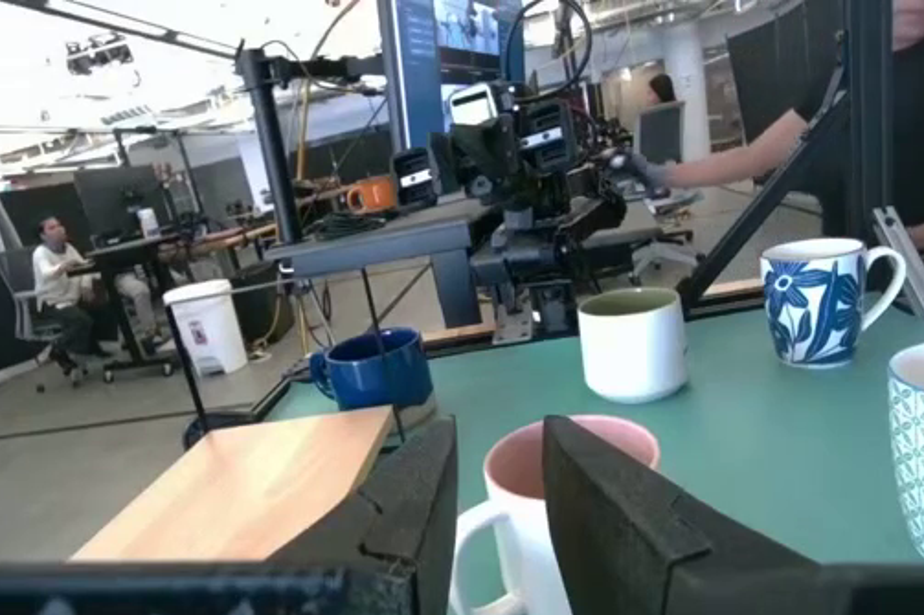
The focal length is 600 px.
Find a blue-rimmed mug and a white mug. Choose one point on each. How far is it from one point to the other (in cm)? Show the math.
Blue-rimmed mug: at (814, 268), depth ≈ 51.2 cm
White mug: at (631, 318), depth ≈ 53.7 cm
Offset across the image ≈ 15.8 cm
Depth offset = 53.7 − 51.2 = 2.5 cm
Distance = √(offset across the image² + depth offset²) = √(15.8² + 2.5²) = 16.0 cm
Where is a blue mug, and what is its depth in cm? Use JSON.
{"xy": [364, 379], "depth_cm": 59.8}
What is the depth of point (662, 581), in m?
0.061
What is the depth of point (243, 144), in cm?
514.0
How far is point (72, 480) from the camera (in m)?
2.932
